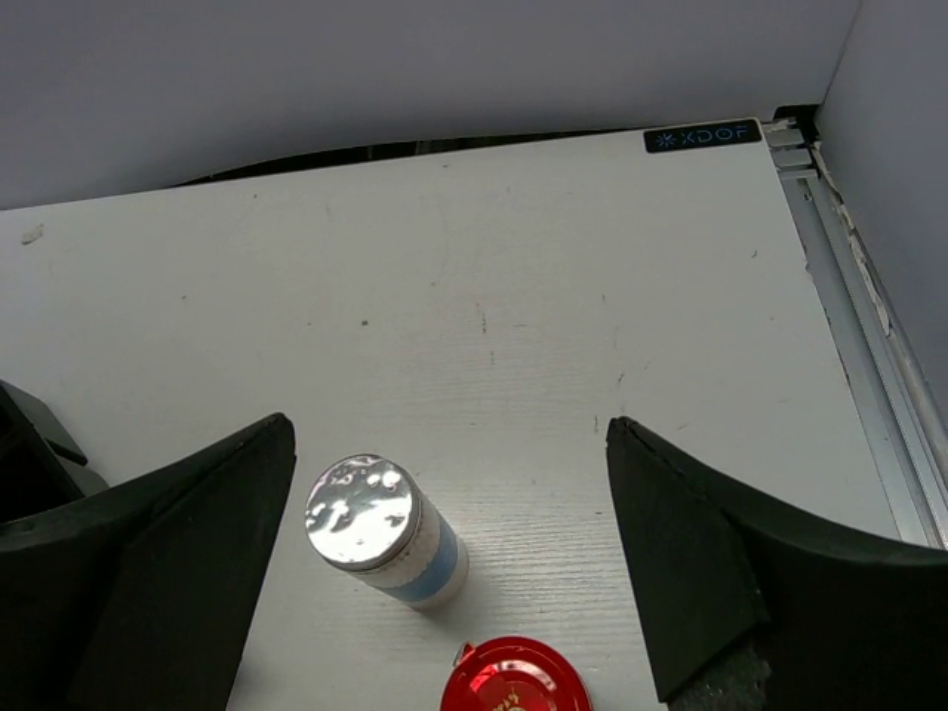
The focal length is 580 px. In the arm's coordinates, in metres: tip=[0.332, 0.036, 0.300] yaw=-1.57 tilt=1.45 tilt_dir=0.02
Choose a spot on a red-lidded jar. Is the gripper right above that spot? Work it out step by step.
Red-lidded jar: at (513, 682)
Where the gripper would land: (543, 613)
Error right in the image ≈ -0.005 m
Error up in the image ≈ -0.049 m
Image right, in the arm's axes = (cos(yaw), sin(yaw)) = (cos(-1.57), sin(-1.57)) = (0.001, -1.000)
Image up, in the arm's axes = (-sin(yaw), cos(yaw)) = (1.000, 0.001)
Move = error right * image right + error up * image up = -0.005 * (0.001, -1.000) + (-0.049) * (1.000, 0.001) = (-0.049, 0.005) m
New position = tip + move = (0.332, 0.036) + (-0.049, 0.005) = (0.283, 0.041) m
Length of the move = sqrt((-0.049)^2 + 0.005^2) = 0.049 m
Lined up (within 0.02 m)? 0.049 >= 0.02, so no
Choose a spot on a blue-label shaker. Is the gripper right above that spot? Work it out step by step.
Blue-label shaker: at (384, 533)
Where the gripper would land: (543, 613)
Error right in the image ≈ -0.064 m
Error up in the image ≈ 0.015 m
Image right, in the arm's axes = (cos(yaw), sin(yaw)) = (cos(-1.57), sin(-1.57)) = (0.001, -1.000)
Image up, in the arm's axes = (-sin(yaw), cos(yaw)) = (1.000, 0.001)
Move = error right * image right + error up * image up = -0.064 * (0.001, -1.000) + 0.015 * (1.000, 0.001) = (0.015, 0.064) m
New position = tip + move = (0.332, 0.036) + (0.015, 0.064) = (0.347, 0.100) m
Length of the move = sqrt(0.015^2 + 0.064^2) = 0.066 m
Lined up (within 0.02 m)? 0.066 >= 0.02, so no
